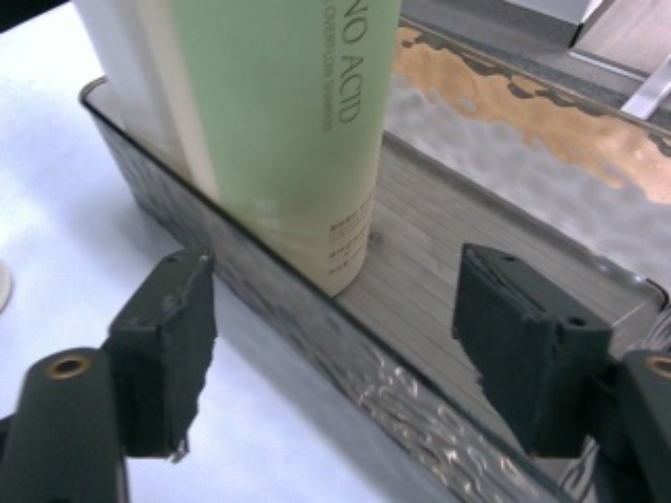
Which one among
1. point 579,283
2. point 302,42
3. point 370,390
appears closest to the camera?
point 302,42

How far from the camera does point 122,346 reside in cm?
6.8

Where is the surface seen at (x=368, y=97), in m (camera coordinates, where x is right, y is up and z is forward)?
(0.009, 0.046, 0.137)

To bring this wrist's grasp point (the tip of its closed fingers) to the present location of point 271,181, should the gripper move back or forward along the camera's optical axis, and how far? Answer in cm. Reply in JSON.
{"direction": "forward", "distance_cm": 3.7}

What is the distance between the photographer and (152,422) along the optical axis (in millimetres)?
71

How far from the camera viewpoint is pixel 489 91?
23.4cm

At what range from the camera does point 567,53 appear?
1457mm

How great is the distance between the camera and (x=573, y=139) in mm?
222

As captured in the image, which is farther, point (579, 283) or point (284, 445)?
point (579, 283)

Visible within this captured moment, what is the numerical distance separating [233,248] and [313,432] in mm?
87

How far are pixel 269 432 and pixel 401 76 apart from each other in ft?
0.671

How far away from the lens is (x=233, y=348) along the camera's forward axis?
21.6cm

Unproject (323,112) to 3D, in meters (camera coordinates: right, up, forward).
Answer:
(-0.004, 0.040, 0.132)

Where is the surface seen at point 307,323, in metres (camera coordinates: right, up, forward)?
(-0.011, -0.028, 0.175)

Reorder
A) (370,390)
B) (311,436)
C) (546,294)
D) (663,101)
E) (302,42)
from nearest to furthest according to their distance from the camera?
(546,294), (302,42), (370,390), (311,436), (663,101)

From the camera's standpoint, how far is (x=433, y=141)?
0.283 metres

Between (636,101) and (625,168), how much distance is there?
1311 mm

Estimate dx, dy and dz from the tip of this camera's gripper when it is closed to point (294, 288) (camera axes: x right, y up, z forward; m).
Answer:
(-0.014, -0.006, 0.045)

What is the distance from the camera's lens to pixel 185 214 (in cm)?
20.0

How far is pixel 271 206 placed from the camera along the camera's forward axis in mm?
159

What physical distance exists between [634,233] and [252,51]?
0.206 metres

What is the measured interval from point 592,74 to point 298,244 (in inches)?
60.25

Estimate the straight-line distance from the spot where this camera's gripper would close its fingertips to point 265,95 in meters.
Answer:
0.054

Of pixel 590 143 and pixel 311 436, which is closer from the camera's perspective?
pixel 311 436

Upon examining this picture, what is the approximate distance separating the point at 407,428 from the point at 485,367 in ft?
0.284

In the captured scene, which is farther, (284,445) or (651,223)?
(651,223)

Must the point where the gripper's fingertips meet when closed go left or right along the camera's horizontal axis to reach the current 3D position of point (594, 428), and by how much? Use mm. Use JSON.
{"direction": "right", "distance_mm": 41}
